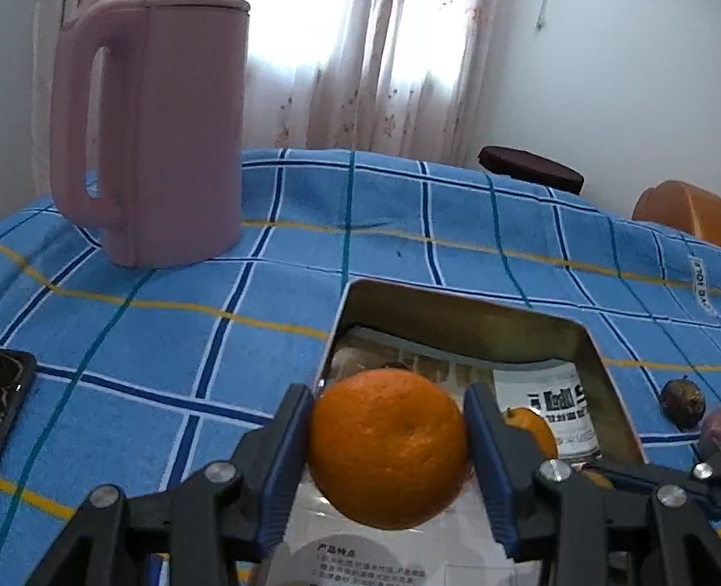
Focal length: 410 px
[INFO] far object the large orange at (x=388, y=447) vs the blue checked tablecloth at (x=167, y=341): The blue checked tablecloth.
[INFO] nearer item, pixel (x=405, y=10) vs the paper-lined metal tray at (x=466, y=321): The paper-lined metal tray at (x=466, y=321).
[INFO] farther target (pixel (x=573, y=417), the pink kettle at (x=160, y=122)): The pink kettle at (x=160, y=122).
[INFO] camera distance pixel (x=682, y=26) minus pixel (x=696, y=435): 48.5 in.
